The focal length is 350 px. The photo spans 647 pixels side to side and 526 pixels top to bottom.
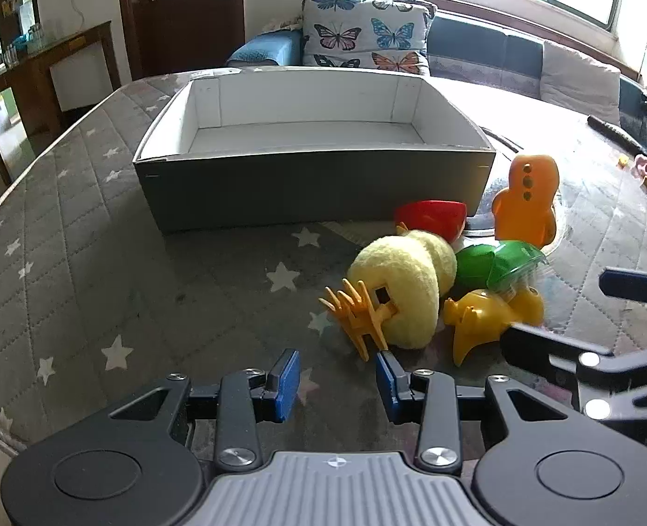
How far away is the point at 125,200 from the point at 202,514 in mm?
336

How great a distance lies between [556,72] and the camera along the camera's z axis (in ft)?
4.71

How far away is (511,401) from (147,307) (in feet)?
0.75

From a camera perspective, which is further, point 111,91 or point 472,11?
point 111,91

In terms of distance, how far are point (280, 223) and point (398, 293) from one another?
13.2 cm

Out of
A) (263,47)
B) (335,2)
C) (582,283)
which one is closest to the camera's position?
(582,283)

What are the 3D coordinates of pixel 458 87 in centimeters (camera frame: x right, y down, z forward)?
(25.4, -33.9, 56.4)

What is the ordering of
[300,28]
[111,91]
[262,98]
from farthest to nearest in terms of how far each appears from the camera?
1. [111,91]
2. [300,28]
3. [262,98]

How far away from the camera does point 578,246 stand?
275mm

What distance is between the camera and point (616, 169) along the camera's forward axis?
0.41 metres

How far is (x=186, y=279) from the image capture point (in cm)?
24.0

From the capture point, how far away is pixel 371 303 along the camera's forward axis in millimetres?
180

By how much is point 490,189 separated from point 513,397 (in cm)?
30.6

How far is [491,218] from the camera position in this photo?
299 millimetres

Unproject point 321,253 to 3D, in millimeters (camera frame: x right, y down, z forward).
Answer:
(-1, -7, 259)

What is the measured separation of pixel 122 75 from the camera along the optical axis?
6.207 feet

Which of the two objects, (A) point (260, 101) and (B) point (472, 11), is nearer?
(A) point (260, 101)

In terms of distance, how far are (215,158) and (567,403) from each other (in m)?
0.29

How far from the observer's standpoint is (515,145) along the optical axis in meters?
0.41

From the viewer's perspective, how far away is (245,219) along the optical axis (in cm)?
26.8

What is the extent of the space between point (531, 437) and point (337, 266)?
19.9 centimetres

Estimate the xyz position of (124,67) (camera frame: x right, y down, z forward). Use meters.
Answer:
(-1.412, -1.380, 1.858)

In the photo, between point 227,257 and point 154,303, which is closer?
point 154,303
